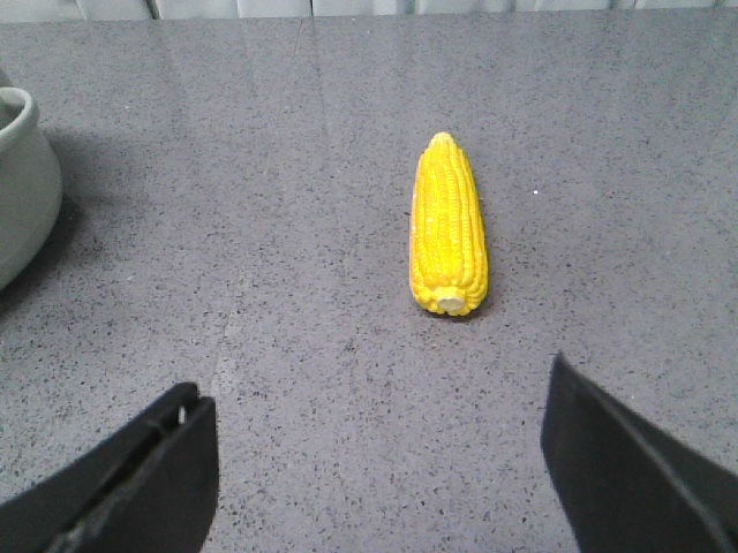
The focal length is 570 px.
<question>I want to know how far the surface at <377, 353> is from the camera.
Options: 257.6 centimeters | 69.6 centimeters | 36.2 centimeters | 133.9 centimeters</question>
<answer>36.2 centimeters</answer>
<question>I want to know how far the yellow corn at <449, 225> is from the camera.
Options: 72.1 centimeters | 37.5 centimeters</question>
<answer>37.5 centimeters</answer>
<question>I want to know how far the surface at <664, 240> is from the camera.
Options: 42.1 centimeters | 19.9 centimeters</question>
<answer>42.1 centimeters</answer>
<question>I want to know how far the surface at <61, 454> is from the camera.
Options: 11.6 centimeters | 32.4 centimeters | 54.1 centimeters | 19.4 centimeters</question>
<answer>32.4 centimeters</answer>
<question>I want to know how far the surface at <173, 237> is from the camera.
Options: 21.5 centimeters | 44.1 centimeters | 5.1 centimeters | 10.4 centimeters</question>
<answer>44.1 centimeters</answer>
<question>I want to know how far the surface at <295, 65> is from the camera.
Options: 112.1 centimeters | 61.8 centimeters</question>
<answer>61.8 centimeters</answer>
